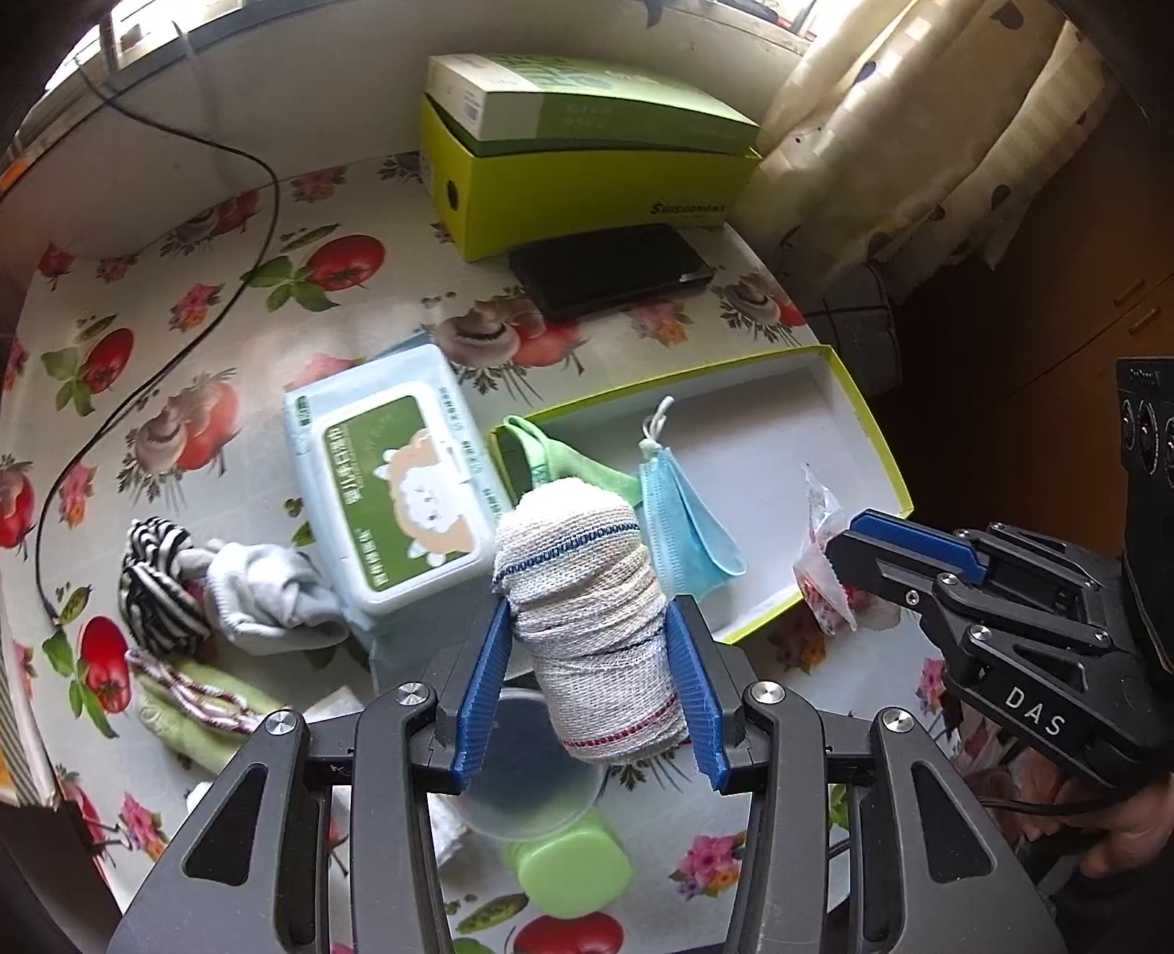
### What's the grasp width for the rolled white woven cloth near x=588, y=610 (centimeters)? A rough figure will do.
Looks like 4 centimeters.

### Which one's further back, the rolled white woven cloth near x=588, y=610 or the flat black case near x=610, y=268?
The flat black case is further away.

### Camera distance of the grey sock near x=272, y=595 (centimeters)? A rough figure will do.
Roughly 17 centimeters from the viewpoint.

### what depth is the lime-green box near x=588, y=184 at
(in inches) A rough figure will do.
That's 11 inches.

